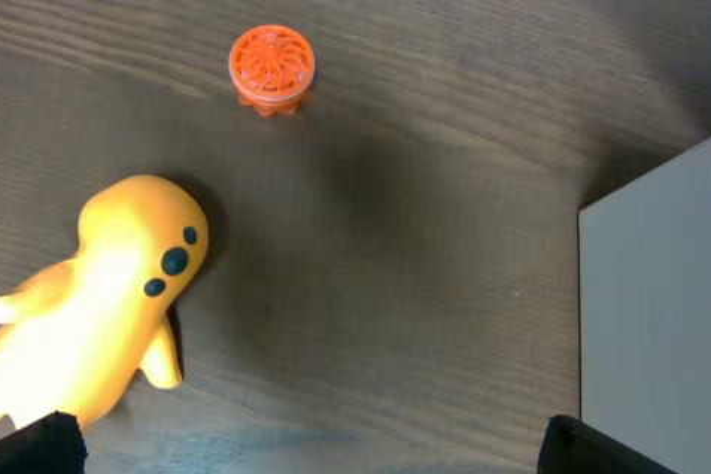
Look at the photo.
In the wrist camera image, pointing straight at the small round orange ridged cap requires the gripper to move up.
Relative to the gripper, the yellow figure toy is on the left.
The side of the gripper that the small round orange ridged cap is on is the left.
